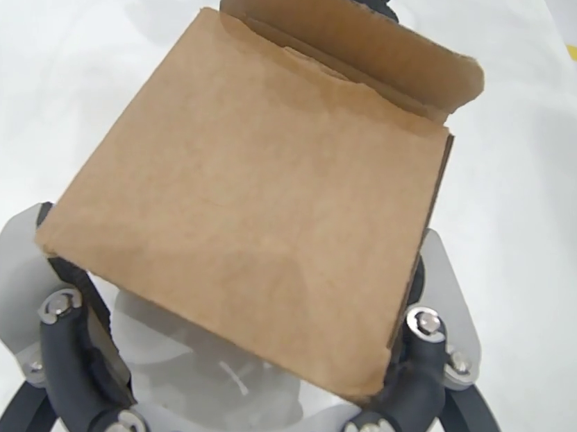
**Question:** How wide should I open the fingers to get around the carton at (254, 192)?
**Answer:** 8.3 cm

